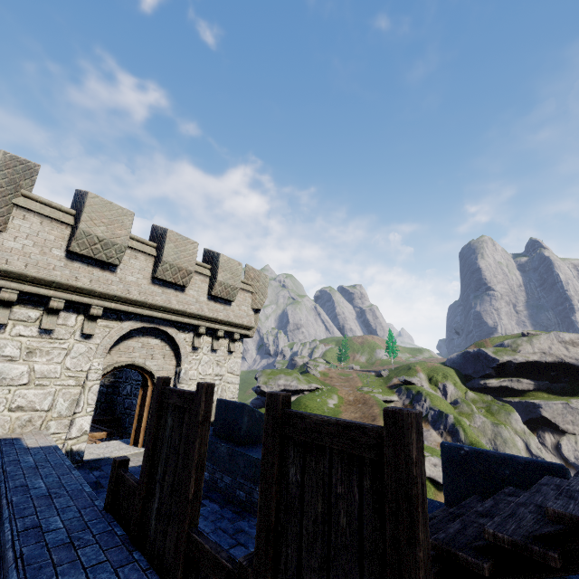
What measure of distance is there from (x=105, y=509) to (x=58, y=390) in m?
5.90

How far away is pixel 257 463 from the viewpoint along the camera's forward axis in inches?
245

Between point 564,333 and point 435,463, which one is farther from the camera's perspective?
point 564,333

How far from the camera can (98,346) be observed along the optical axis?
896cm

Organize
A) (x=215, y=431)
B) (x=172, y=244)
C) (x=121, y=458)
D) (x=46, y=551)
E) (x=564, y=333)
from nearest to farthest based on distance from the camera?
(x=46, y=551), (x=121, y=458), (x=215, y=431), (x=172, y=244), (x=564, y=333)

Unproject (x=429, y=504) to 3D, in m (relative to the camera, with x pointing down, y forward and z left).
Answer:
(3.29, 4.44, -2.14)

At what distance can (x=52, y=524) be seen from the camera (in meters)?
3.38

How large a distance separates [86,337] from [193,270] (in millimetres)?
3997

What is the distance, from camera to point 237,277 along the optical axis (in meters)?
13.0

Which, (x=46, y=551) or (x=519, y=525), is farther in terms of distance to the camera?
(x=46, y=551)

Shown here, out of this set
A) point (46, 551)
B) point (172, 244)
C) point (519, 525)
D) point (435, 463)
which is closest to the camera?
point (519, 525)

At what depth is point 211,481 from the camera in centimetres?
717

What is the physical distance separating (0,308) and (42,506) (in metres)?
5.71

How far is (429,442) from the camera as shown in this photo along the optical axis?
41.4 meters

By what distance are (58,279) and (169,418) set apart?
6.97m

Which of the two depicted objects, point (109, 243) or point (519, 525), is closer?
point (519, 525)

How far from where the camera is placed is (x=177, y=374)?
11.2 meters

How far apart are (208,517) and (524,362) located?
72.8 meters

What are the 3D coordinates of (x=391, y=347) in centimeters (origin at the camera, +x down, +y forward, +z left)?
(1478, 7331, -2577)

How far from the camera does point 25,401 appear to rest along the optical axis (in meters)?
7.47

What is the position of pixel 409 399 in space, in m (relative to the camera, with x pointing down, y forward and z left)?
(20.87, 54.97, -22.76)

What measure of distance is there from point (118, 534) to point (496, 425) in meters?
62.8

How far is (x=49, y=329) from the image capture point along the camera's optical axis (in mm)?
7883
